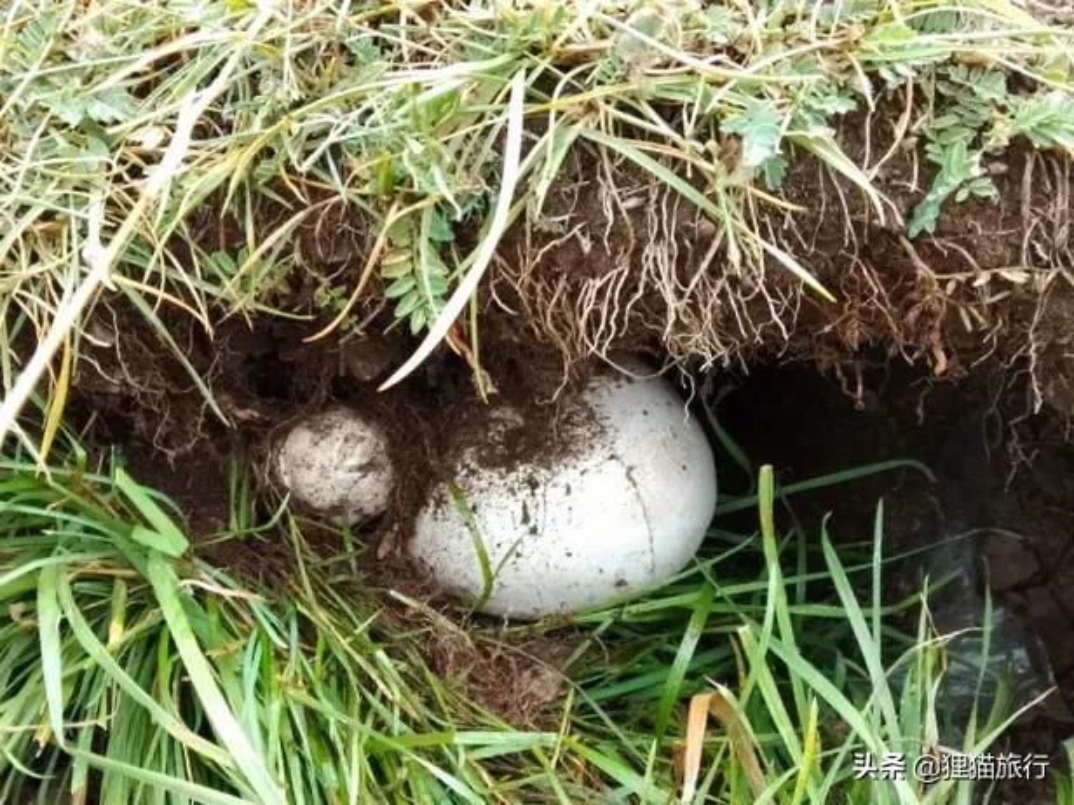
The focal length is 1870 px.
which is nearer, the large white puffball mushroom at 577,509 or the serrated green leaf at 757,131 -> The serrated green leaf
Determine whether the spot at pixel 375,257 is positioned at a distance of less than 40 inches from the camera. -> Yes
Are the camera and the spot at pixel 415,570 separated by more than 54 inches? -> No
